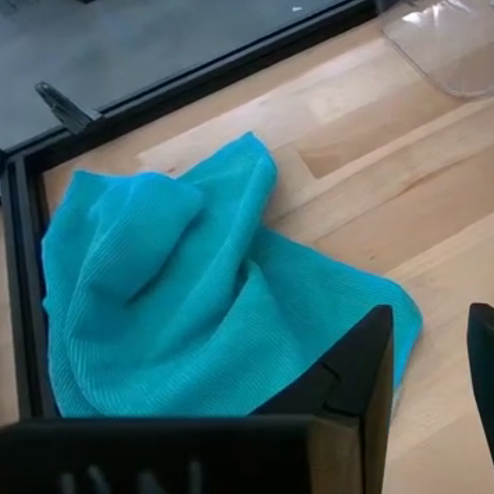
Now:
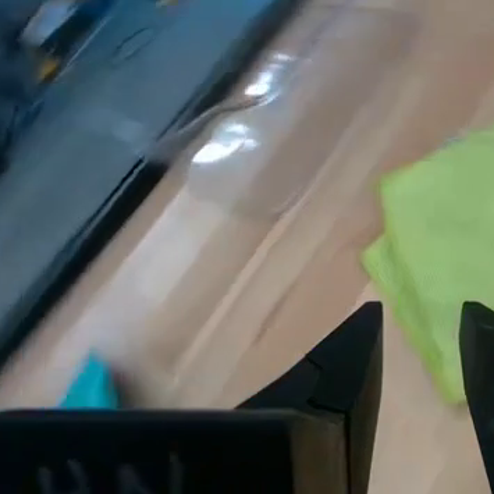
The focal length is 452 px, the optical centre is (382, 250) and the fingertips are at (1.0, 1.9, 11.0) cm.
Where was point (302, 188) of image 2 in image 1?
out of view
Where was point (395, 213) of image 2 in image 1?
out of view
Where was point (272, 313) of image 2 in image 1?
[429, 175]
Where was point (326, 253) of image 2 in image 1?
out of view
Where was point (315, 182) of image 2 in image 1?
out of view
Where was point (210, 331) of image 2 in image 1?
[365, 164]
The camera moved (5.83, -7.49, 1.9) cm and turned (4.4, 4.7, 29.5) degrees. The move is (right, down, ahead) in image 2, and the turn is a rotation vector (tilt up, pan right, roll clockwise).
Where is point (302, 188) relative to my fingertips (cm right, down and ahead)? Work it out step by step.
Same point in image 1: out of view, so can't triangulate
Estimated depth ≈ 34.7 cm
Right of the camera = (x − centre x) × depth ÷ focal length = (302 − 382) × 34.7 ÷ 452 = -6.1 cm
Down from the camera = (y − centre y) × depth ÷ focal length = (188 − 250) × 34.7 ÷ 452 = -4.8 cm
From the fingertips = (right, down, depth) − fingertips = (-6.1, -4.8, 34.7) − (1.0, 1.9, 11.0) = (-7.1, -6.7, 23.7) cm
Between the fingers? no
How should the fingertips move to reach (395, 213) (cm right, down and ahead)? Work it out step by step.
Same point in image 1: out of view, so can't triangulate
Estimated depth ≈ 30.0 cm
Right of the camera = (x − centre x) × depth ÷ focal length = (395 − 382) × 30.0 ÷ 452 = 0.9 cm
Down from the camera = (y − centre y) × depth ÷ focal length = (213 − 250) × 30.0 ÷ 452 = -2.5 cm
From the fingertips = (right, down, depth) − fingertips = (0.9, -2.5, 30.0) − (1.0, 1.9, 11.0) = (-0.1, -4.4, 19.0) cm
Between the fingers? no
